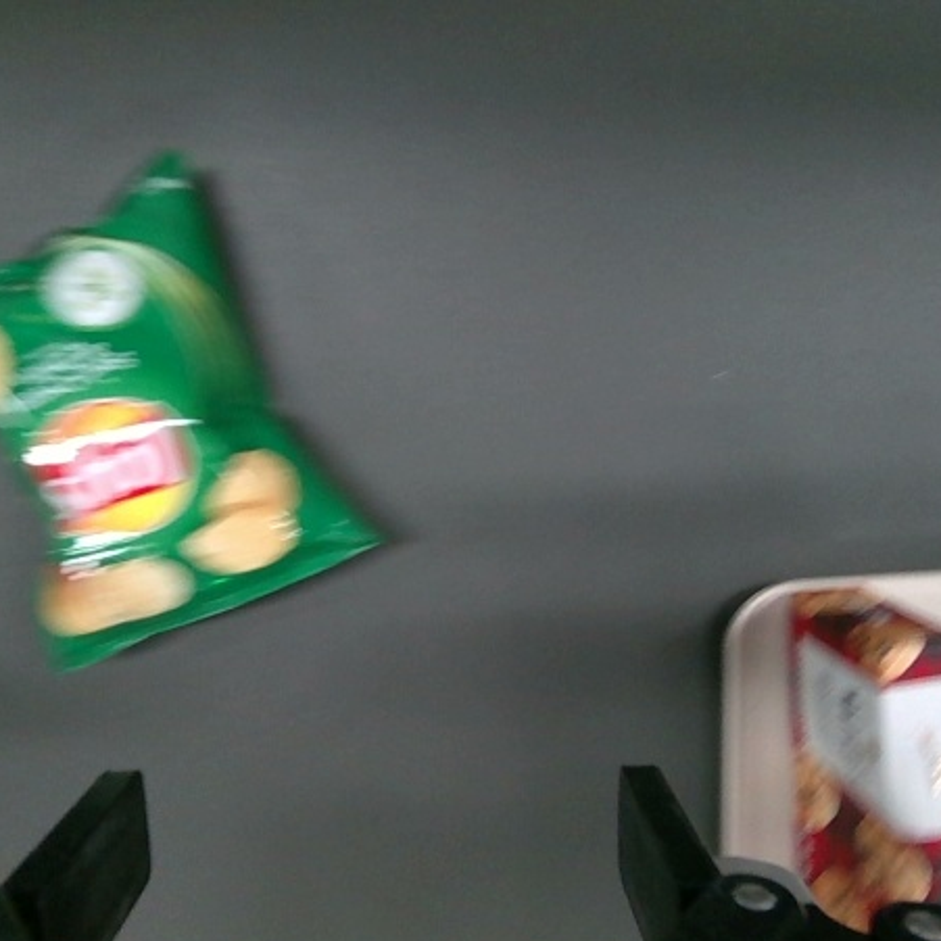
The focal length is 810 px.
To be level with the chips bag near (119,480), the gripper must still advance 224 mm.
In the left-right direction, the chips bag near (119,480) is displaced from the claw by 135 mm to the left.
